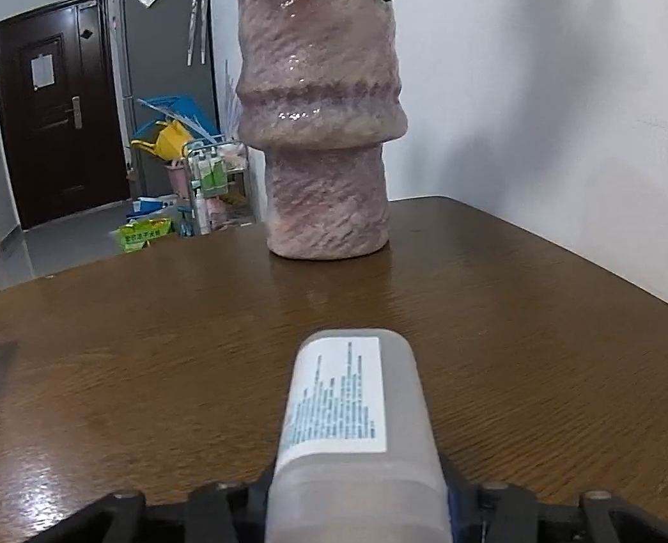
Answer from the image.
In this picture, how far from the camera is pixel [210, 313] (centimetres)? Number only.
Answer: 32.1
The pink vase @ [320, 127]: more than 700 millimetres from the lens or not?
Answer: No
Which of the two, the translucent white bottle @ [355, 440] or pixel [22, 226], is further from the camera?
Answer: pixel [22, 226]
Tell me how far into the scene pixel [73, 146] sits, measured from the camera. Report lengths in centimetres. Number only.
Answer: 391.8
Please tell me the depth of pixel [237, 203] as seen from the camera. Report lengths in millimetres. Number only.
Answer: 1955
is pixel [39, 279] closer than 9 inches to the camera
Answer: No
